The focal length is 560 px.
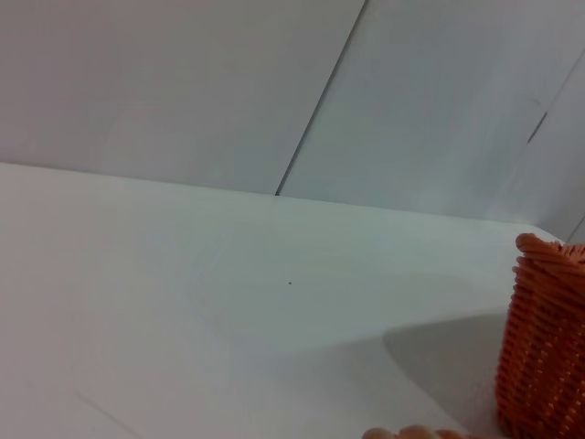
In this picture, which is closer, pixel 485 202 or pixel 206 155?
pixel 206 155

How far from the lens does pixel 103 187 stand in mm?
358

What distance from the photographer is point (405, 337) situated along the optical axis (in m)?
0.348

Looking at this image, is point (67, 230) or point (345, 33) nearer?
point (67, 230)

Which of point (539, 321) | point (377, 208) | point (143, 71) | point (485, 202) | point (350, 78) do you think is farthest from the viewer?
point (485, 202)

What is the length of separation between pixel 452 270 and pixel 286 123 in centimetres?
20.6

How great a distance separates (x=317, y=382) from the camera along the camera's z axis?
0.263m

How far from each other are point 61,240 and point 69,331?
7.2cm

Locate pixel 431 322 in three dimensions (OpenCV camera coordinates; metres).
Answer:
(0.100, 0.069, 0.384)

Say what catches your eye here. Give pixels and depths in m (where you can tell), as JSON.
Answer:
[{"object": "basket", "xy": [546, 343], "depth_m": 0.260}, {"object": "bread", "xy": [416, 432]}]

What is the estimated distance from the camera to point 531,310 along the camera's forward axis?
0.882 feet

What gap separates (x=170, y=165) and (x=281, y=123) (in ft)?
0.314

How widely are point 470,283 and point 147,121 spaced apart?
1.019 feet

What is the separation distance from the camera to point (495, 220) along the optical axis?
79.9 cm

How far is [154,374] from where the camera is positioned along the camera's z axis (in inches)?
8.74

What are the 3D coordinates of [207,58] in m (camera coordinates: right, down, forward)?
(-0.052, -0.108, 0.369)

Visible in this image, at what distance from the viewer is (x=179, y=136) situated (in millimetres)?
391

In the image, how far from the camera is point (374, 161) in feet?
1.782
